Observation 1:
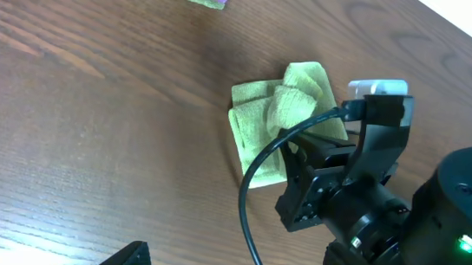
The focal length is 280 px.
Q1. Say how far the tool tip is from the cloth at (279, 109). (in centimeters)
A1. ~23 centimeters

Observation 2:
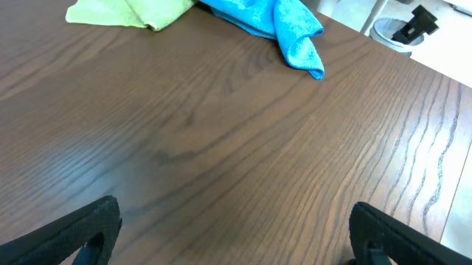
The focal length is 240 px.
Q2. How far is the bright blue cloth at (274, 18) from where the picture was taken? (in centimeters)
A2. ~36 centimeters

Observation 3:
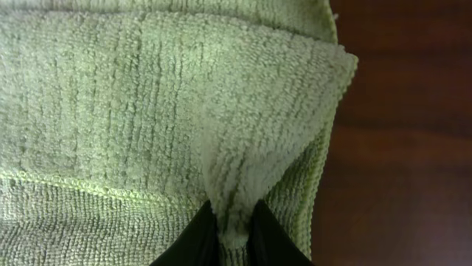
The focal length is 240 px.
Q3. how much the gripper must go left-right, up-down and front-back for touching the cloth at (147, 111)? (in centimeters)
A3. 4 centimeters left, 4 centimeters up, 2 centimeters forward

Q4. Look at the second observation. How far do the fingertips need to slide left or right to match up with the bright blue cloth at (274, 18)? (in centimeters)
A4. 6 centimeters right

